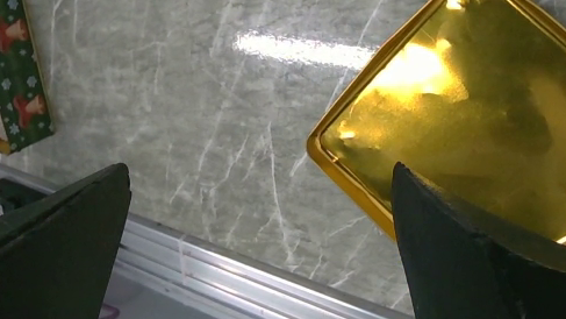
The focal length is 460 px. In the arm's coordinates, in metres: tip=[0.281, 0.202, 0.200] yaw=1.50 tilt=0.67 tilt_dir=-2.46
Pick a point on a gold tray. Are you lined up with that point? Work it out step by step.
Gold tray: pixel (482, 97)
Spot straight below the gripper: (403, 49)
Gap right in the picture: about 0.053 m
Gap up in the picture: about -0.025 m
Picture right, in the arm's axes = (cos(yaw), sin(yaw)) = (cos(1.50), sin(1.50)) = (0.071, 0.997)
Picture up, in the arm's axes = (-sin(yaw), cos(yaw)) = (-0.997, 0.071)
Move = gap right * picture right + gap up * picture up = 0.053 * (0.071, 0.997) + (-0.025) * (-0.997, 0.071) = (0.029, 0.051) m
Target = tip + move = (0.281, 0.202) + (0.029, 0.051) = (0.310, 0.253) m
Distance to move = sqrt(0.029^2 + 0.051^2) = 0.059 m
Lined up (within 0.02 m)? 0.059 >= 0.02, so no
